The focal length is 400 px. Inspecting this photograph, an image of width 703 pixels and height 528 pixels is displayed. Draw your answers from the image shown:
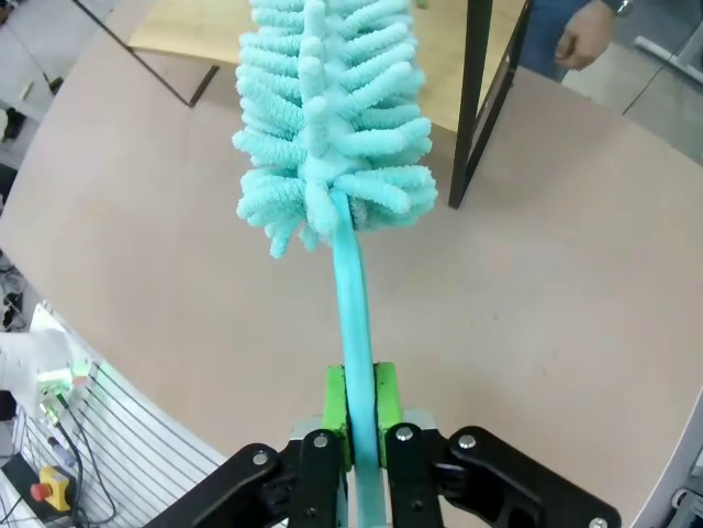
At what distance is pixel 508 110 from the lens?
385 mm

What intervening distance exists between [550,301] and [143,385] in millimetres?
473

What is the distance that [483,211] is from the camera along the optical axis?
38.7cm

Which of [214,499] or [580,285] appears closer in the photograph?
[214,499]

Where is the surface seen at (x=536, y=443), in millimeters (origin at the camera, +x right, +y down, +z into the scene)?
(183, 160, 330)

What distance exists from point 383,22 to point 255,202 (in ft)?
0.257

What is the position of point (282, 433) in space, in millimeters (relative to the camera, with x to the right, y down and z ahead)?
(-66, 168, 402)

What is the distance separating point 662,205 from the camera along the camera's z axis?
31.0 centimetres

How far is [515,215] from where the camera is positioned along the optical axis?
0.373 m

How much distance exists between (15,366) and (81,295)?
0.234 metres

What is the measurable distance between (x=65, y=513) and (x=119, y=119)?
29.36 inches

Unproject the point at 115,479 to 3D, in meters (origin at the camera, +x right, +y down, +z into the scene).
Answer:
(-0.407, 0.361, 0.569)

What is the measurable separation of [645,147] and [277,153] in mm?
403

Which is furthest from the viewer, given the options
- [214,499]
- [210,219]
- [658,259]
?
[210,219]

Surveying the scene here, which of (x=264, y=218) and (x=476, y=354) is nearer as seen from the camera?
(x=264, y=218)

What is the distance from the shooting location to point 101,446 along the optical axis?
583 mm

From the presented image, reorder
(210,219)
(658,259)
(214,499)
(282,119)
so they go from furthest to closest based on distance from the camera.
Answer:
(210,219), (658,259), (282,119), (214,499)

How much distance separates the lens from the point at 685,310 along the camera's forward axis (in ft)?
0.952

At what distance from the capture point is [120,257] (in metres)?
0.478

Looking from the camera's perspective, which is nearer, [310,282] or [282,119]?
[282,119]

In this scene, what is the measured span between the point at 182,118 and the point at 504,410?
0.515m

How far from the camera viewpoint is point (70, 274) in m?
0.496

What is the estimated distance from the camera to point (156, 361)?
44.7 centimetres
